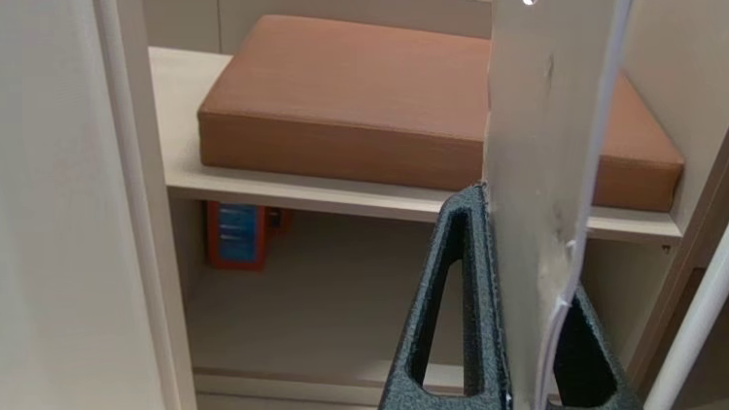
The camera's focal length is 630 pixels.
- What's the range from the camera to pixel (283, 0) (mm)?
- 1207 mm
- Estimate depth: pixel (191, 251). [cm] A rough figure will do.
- 117 cm
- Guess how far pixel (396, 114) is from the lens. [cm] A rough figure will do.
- 89 cm
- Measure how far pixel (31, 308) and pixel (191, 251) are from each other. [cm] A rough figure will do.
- 48 cm
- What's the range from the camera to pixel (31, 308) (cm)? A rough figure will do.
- 69 cm
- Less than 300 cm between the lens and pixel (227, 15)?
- Yes
